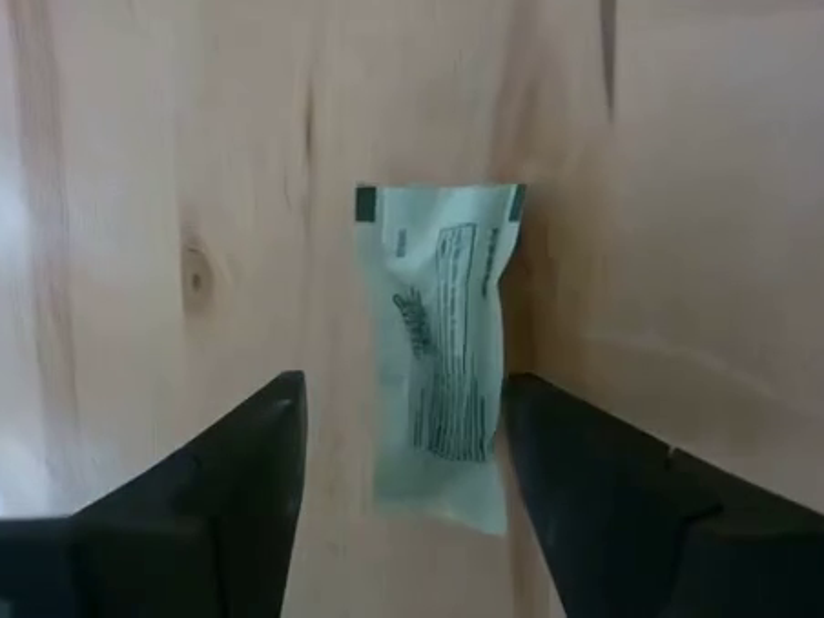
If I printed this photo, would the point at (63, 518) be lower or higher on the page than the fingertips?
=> Lower
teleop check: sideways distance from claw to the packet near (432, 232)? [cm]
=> Right 0.4cm
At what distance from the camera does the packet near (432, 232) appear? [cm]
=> About 10.6cm
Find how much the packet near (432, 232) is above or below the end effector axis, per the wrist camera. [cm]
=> Up 3.0cm
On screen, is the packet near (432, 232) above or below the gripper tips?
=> Above
